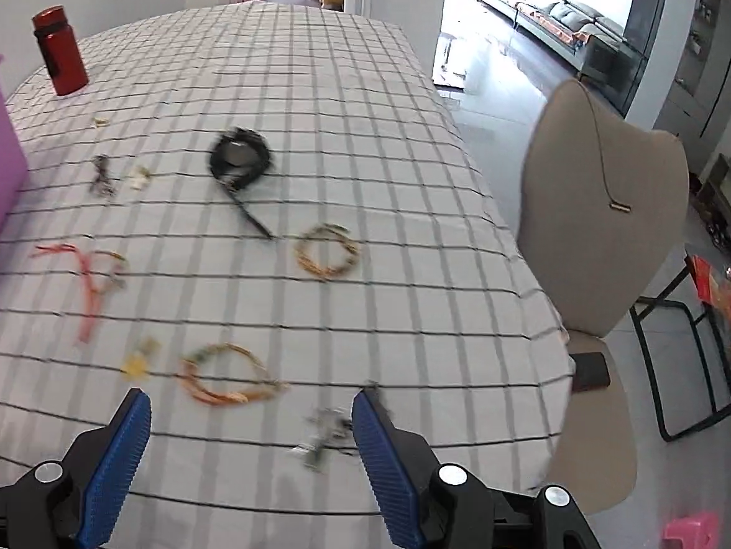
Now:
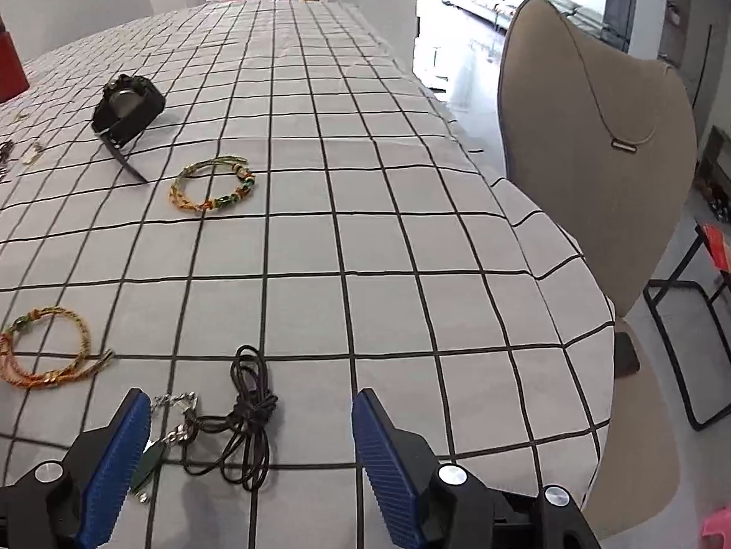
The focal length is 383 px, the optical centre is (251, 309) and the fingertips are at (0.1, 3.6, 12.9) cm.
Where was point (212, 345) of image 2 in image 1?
[348, 377]
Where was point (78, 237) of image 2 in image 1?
[224, 282]
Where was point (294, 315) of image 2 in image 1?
[394, 359]
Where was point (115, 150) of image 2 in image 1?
[231, 195]
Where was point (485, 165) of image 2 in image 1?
[507, 242]
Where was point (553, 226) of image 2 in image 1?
[545, 303]
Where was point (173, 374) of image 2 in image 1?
[326, 395]
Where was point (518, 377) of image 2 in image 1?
[508, 404]
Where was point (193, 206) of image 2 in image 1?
[317, 270]
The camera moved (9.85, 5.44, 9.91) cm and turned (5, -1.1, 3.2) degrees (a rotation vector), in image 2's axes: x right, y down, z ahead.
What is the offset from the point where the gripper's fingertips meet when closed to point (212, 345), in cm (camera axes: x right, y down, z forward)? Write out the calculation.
In image 1: (348, 377)
Lens distortion: small
With the camera's turn undone = (348, 377) rotated by (-5, 1.1, -3.2) degrees = (362, 407)
Parallax in x = 362 - 212 = 150 px
Pixels from centre = 362 - 251 = 111 px
Depth = (focal length · move right - pixels from centre · move ahead) / parallax = (383 · 9.85 - 111 · 9.91) / 150 = (3772.55 - 1100.01) / 150 = 2672.54 / 150 = 17.8 cm
Right of the camera = (x - centre x) · depth / focal length = (212 - 251) · 17.8 / 383 = -1.8 cm
Down from the camera = (y - centre y) · depth / focal length = (345 - 309) · 17.8 / 383 = 1.7 cm
From the fingertips = (right, down, depth) - fingertips = (-1.8, 1.7, 17.8) - (0.1, 3.6, 12.9) = (-1.9, -1.9, 4.9) cm
Is that point where the fingertips would close? no
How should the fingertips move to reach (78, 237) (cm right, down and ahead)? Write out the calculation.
In image 1: (224, 282)
Lens distortion: too large to triangulate
Depth ≈ 23.1 cm
Right of the camera ≈ -11.4 cm
Down from the camera ≈ -4.7 cm
From the fingertips = (right, down, depth) - fingertips = (-11.4, -4.7, 23.1) - (0.1, 3.6, 12.9) = (-11.5, -8.3, 10.2) cm
Is that point where the fingertips would close? no
